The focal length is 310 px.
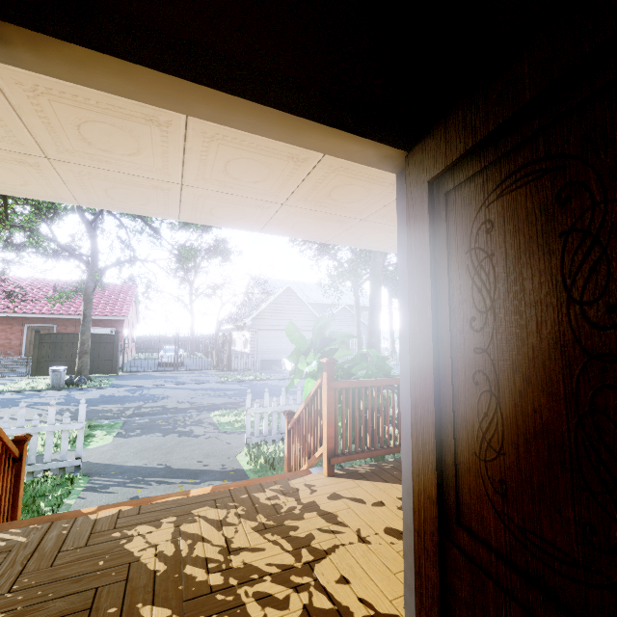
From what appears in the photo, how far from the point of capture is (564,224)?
0.66m

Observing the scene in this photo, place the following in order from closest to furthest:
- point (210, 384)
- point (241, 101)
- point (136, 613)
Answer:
point (241, 101) < point (136, 613) < point (210, 384)

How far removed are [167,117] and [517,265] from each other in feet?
7.27

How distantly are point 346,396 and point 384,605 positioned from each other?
2.57 m

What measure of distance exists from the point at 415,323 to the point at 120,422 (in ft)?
32.7

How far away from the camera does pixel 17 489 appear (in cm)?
301

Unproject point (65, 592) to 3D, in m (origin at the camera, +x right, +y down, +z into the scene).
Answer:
(-1.32, 1.54, 1.67)

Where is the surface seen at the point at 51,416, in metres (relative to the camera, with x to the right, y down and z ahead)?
(-4.15, 1.75, 4.98)

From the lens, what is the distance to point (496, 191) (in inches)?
32.8

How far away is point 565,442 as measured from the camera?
0.64 metres

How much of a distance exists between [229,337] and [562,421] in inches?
849

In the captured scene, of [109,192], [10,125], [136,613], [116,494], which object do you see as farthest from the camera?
[116,494]

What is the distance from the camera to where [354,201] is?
3199 millimetres

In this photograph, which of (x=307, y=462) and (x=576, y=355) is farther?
(x=307, y=462)

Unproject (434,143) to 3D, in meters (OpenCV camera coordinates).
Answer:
(0.43, -0.56, 1.05)

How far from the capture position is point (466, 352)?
36.4 inches

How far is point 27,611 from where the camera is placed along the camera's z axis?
5.08 ft

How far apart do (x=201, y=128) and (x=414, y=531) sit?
2.52 metres

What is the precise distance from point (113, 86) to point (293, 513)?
2.78 meters

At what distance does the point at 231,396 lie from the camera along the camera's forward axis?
12656 mm

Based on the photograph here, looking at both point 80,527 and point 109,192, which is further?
point 109,192

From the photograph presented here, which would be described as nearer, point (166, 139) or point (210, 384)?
point (166, 139)

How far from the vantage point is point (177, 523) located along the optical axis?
7.51ft
